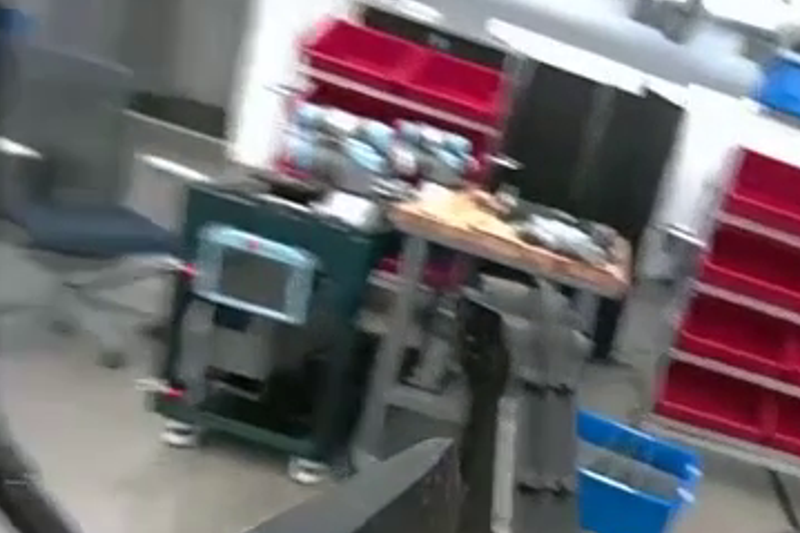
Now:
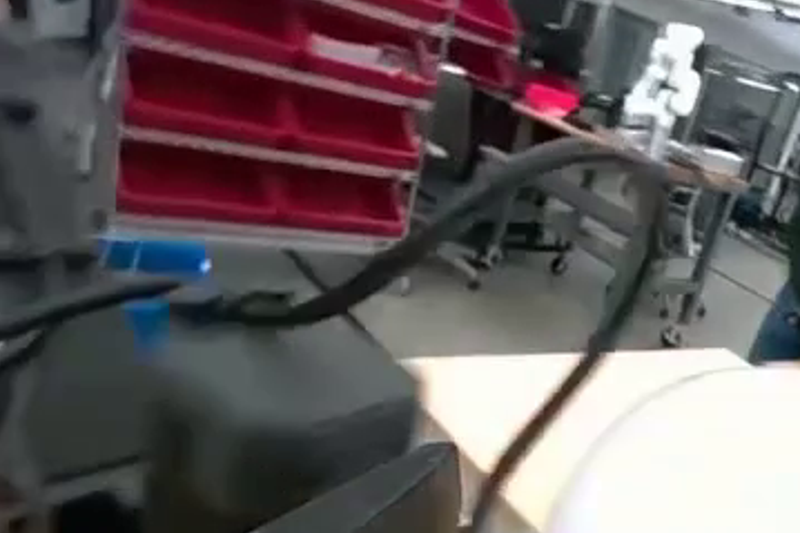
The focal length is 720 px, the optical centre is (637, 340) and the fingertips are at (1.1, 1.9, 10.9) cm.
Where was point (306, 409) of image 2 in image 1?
out of view
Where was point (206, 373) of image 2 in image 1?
out of view
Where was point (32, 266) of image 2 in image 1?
[538, 492]
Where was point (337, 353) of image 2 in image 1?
out of view
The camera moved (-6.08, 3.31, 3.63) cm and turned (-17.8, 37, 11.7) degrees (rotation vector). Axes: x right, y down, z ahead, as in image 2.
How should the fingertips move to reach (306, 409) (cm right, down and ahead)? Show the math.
Same point in image 1: out of view, so can't triangulate
Depth ≈ 17.7 cm
Right of the camera = (x - centre x) × depth / focal length = (306 - 637) × 17.7 / 720 = -8.1 cm
Down from the camera = (y - centre y) × depth / focal length = (409 - 340) × 17.7 / 720 = 1.7 cm
Offset = (right, down, depth) - fingertips = (-8.1, 1.7, 17.7) - (1.1, 1.9, 10.9) = (-9.2, -0.2, 6.8) cm
Is that point where the fingertips would close? no
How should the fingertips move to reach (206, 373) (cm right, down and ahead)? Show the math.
Same point in image 1: out of view, so can't triangulate
Depth ≈ 17.6 cm
Right of the camera = (x - centre x) × depth / focal length = (206 - 637) × 17.6 / 720 = -10.5 cm
Down from the camera = (y - centre y) × depth / focal length = (373 - 340) × 17.6 / 720 = 0.8 cm
Offset = (right, down, depth) - fingertips = (-10.5, 0.8, 17.6) - (1.1, 1.9, 10.9) = (-11.6, -1.1, 6.7) cm
Is that point where the fingertips would close? no
